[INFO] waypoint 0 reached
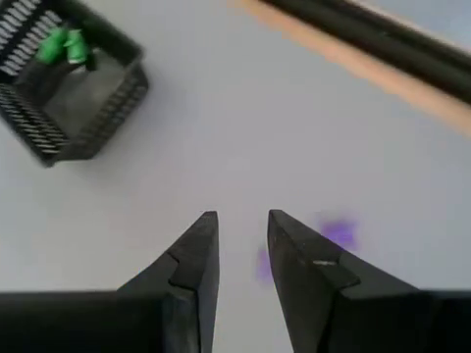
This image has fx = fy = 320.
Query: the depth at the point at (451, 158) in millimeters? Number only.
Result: 225
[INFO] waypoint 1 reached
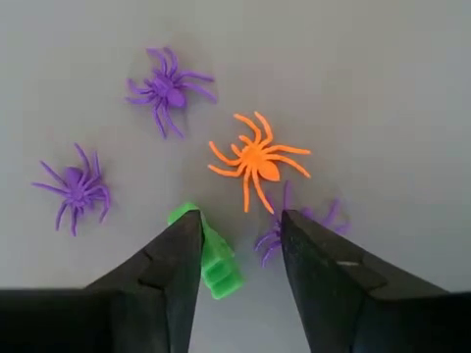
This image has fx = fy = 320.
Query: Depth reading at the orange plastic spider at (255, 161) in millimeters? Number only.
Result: 115
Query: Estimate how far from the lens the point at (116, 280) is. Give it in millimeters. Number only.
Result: 59
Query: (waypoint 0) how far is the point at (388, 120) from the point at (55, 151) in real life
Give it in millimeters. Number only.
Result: 245
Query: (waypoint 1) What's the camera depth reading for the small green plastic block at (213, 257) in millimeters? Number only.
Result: 109
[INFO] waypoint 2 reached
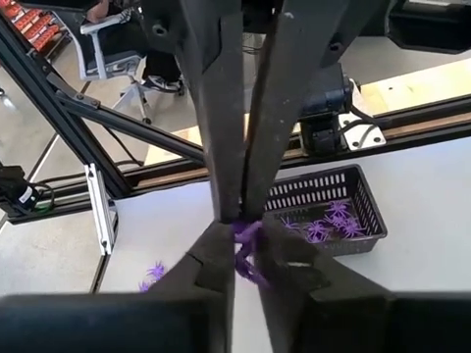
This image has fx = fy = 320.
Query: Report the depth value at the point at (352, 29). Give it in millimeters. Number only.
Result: 94
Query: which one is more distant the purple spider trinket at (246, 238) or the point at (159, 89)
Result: point at (159, 89)
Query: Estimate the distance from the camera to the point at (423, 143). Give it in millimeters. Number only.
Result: 486
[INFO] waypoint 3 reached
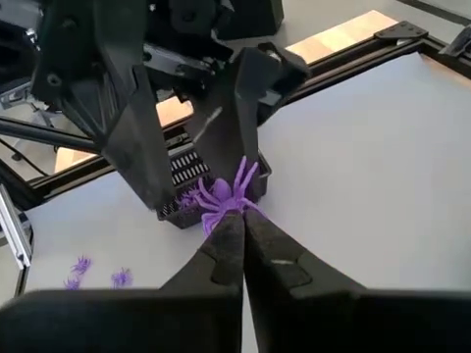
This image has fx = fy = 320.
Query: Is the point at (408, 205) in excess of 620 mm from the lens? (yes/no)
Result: no
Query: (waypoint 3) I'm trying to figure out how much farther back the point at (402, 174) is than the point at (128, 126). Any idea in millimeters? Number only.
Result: 288
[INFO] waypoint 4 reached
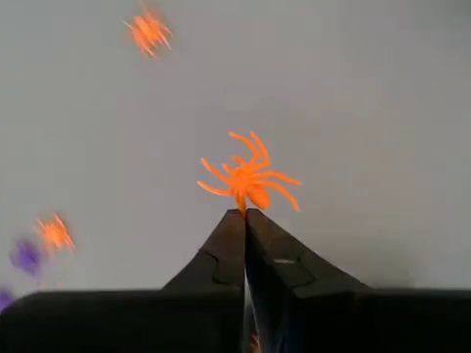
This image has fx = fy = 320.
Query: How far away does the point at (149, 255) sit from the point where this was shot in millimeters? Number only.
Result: 256
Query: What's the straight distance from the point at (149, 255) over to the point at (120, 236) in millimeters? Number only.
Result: 28
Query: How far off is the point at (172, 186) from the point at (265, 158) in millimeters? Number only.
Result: 74
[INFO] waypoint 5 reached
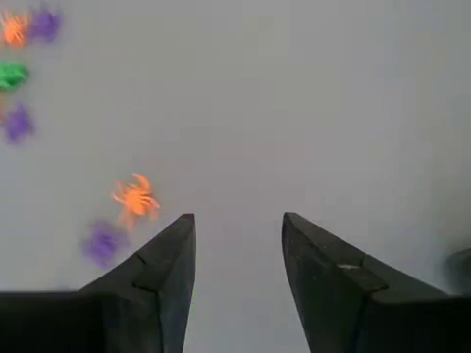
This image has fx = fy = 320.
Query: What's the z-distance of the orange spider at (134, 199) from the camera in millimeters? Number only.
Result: 185
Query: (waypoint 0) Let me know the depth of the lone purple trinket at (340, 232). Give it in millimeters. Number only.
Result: 227
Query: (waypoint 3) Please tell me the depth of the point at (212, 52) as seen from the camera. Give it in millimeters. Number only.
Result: 169
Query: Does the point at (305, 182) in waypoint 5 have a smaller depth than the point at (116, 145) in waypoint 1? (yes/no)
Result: no
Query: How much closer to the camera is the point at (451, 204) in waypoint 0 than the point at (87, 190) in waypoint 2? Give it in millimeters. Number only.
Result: 402
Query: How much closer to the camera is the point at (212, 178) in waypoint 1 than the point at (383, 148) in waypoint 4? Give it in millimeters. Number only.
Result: 126
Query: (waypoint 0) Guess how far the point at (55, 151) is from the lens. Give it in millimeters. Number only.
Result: 228
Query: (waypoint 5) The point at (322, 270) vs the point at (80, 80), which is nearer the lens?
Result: point at (322, 270)
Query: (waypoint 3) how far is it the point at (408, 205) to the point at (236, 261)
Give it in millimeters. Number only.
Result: 379
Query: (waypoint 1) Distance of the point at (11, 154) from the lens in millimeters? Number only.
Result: 124
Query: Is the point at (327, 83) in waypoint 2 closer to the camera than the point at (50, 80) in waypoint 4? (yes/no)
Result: no
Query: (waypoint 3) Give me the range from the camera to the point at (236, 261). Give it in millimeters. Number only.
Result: 70
